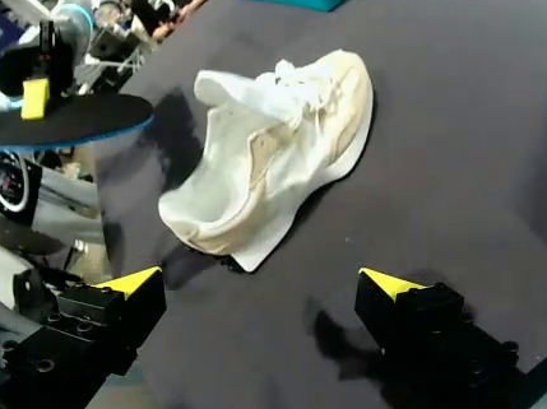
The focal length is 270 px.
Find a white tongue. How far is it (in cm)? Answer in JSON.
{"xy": [256, 92], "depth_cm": 20.3}
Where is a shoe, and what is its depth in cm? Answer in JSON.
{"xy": [287, 130], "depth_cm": 22.9}
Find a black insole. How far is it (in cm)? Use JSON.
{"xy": [80, 120], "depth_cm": 18.3}
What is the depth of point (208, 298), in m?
0.31
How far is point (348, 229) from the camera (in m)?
0.26
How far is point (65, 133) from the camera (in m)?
0.16
